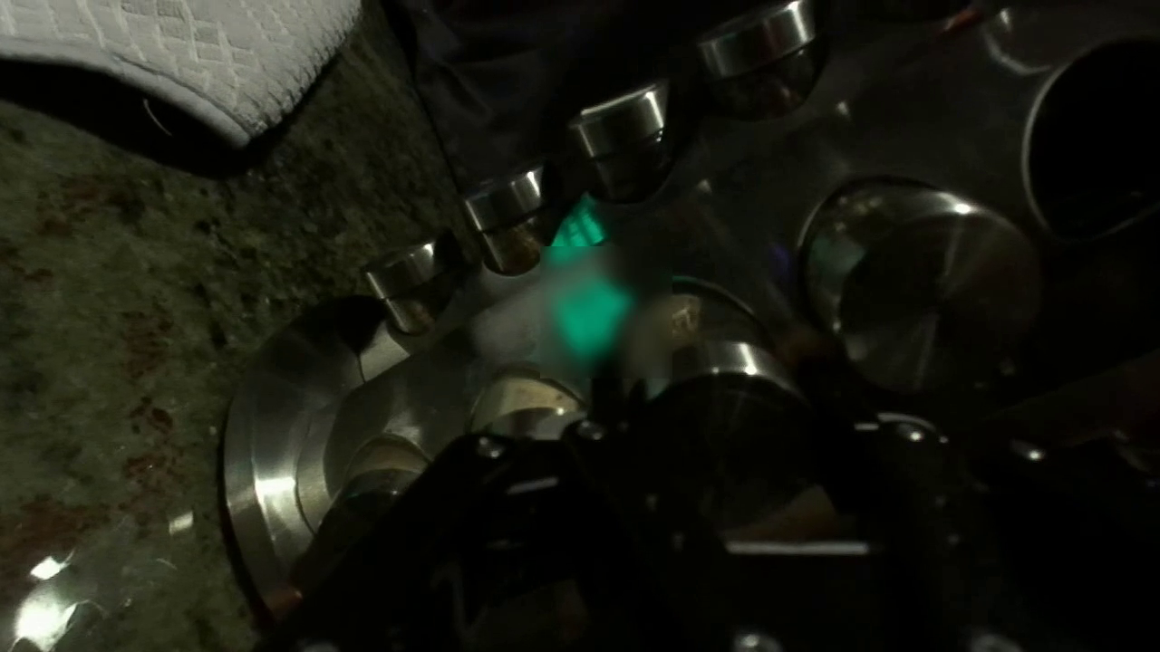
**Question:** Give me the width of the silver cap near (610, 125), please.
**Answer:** Approximately 1.8 centimetres.

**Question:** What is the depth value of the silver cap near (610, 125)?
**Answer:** Approximately 24.6 centimetres.

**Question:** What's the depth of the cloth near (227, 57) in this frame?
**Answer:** Approximately 31.3 centimetres.

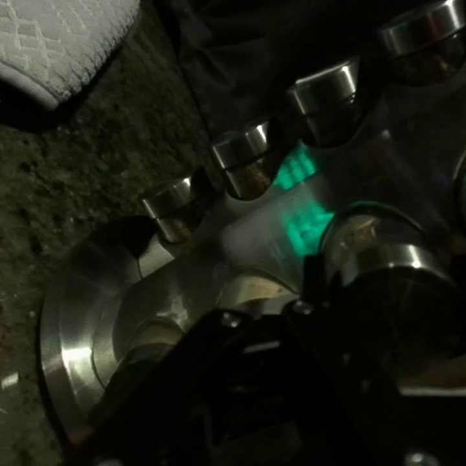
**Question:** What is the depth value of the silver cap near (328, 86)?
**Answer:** Approximately 24.1 centimetres.

